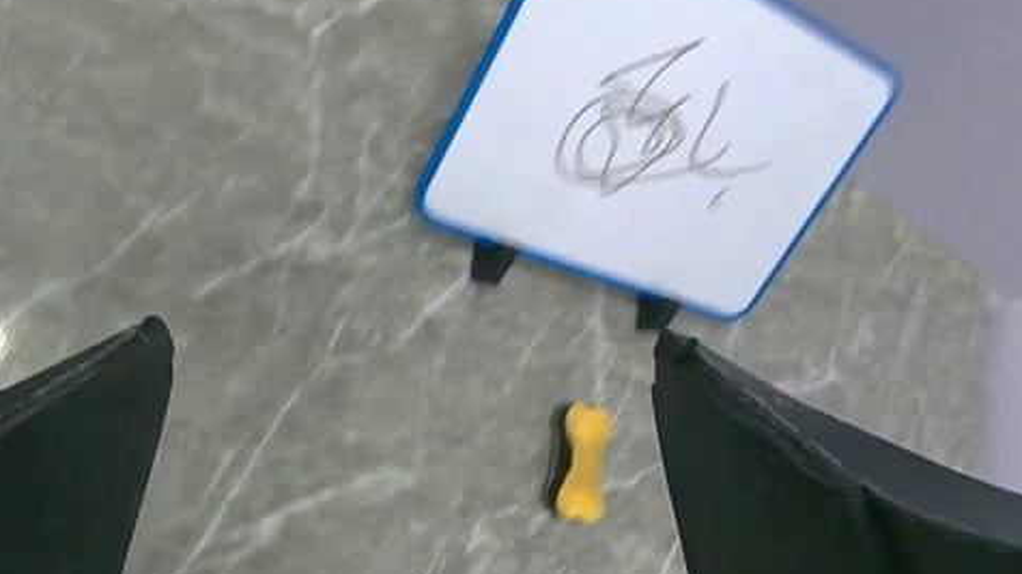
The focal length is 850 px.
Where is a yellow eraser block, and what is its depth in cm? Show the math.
Pixel: (586, 424)
Endpoints: (578, 518), (588, 405)
Size in pixels = sqrt((588 - 578)^2 + (518 - 405)^2) = 113 px
True size ≈ 7.2 cm
Depth = focal length * true size / size in pixels = 850 * 7.2 / 113 = 54.2 cm
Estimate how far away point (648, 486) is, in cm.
59.7
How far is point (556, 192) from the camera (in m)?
0.531
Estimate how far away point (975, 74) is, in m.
0.637
